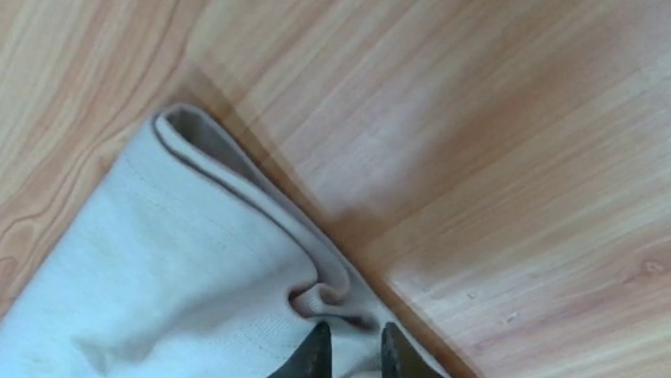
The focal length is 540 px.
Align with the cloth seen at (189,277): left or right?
Left.
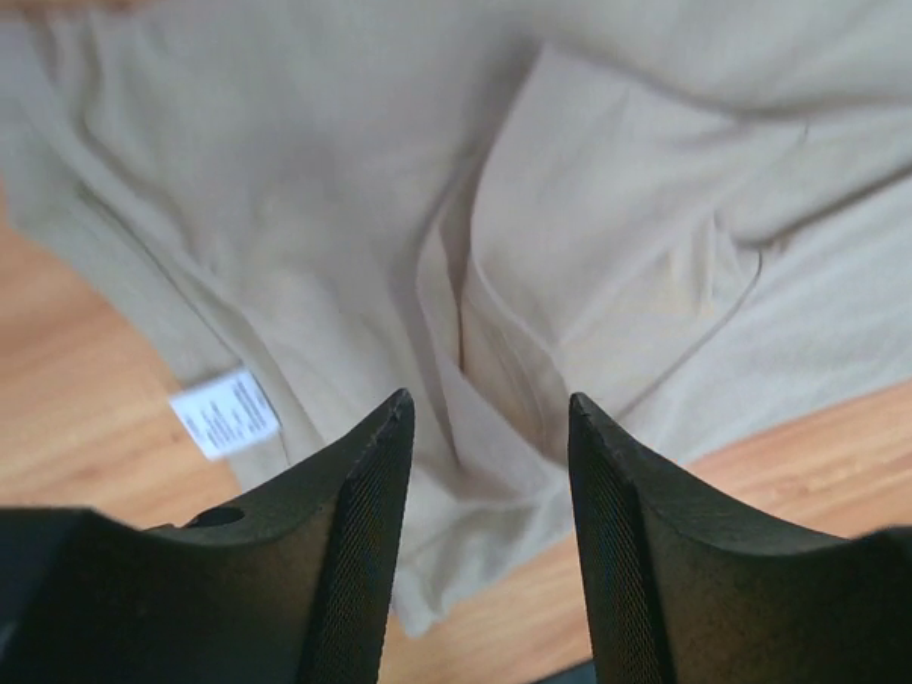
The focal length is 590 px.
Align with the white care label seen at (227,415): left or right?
Left.
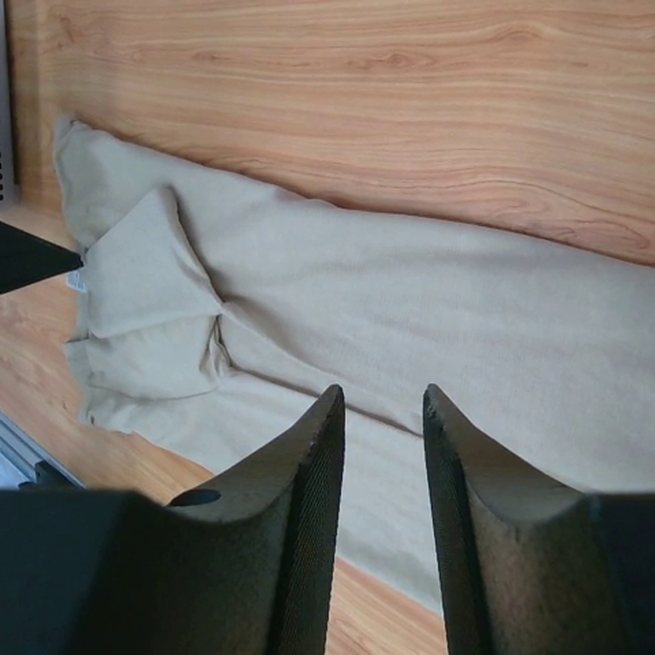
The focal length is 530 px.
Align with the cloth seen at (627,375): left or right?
Right.
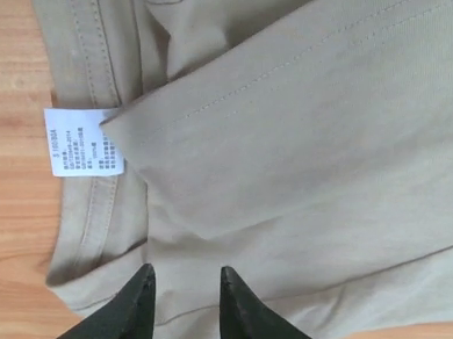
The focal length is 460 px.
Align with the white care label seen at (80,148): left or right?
Left.
